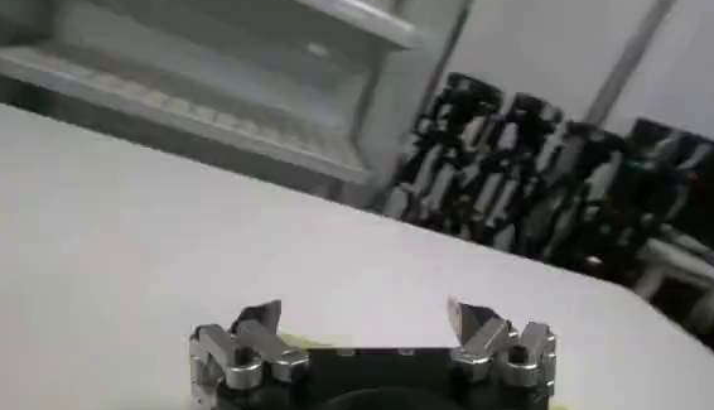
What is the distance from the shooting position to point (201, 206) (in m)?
0.452

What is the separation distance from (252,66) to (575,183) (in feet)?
3.754

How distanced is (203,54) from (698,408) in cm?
132.8

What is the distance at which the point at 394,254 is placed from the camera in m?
0.538

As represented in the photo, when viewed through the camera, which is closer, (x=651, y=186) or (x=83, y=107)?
(x=83, y=107)

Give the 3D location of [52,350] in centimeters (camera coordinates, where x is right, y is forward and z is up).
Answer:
(-17.3, 22.7, -8.2)

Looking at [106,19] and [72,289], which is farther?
[106,19]

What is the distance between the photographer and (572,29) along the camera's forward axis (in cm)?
168.4

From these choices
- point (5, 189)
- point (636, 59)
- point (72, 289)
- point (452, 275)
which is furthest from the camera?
point (636, 59)

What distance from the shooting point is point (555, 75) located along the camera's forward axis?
1748mm

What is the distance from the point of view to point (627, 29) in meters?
1.745

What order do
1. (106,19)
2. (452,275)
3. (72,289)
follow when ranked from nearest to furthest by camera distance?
(72,289) < (452,275) < (106,19)

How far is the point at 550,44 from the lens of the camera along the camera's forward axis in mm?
1688

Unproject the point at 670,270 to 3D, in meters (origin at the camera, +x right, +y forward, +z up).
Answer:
(1.087, 1.471, -0.229)

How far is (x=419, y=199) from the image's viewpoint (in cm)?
126.2

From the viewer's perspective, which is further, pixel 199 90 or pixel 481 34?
pixel 481 34

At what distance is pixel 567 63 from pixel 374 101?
3.208 feet

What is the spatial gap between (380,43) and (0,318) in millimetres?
1280

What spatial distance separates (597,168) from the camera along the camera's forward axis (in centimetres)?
144.9

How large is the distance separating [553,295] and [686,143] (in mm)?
1494

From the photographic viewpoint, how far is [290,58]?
130.4 cm

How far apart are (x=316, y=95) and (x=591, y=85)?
1230 mm

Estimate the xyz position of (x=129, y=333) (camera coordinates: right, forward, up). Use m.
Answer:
(-0.146, 0.259, -0.082)
